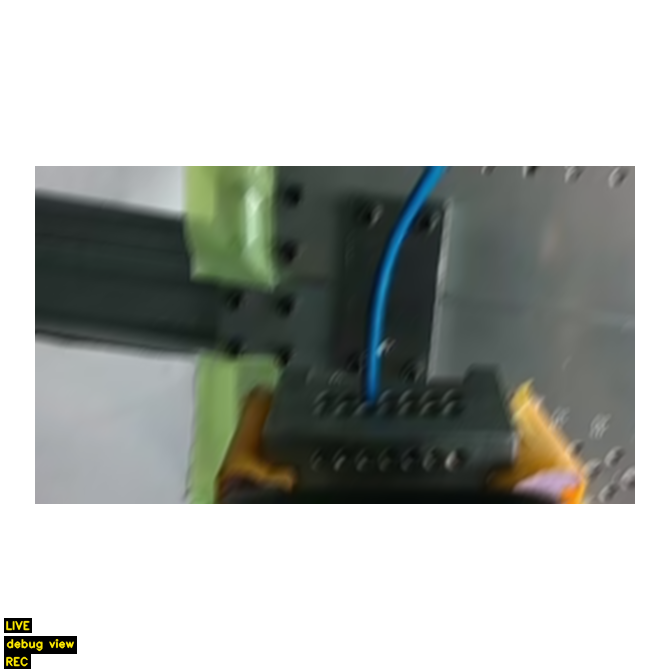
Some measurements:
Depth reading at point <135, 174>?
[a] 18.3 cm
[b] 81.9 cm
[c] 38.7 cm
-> c
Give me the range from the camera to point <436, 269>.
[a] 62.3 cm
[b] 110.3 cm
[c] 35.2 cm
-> c
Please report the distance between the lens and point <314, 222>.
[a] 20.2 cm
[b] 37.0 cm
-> b
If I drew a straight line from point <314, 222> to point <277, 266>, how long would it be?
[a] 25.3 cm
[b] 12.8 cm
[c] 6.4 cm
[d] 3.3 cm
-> d
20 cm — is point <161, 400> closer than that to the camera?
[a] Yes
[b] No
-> b
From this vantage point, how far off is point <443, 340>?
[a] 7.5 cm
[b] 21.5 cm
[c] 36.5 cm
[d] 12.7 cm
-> c
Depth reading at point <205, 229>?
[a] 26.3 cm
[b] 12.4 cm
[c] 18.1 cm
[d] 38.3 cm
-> d
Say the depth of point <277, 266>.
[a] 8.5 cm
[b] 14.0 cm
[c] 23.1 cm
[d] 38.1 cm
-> d
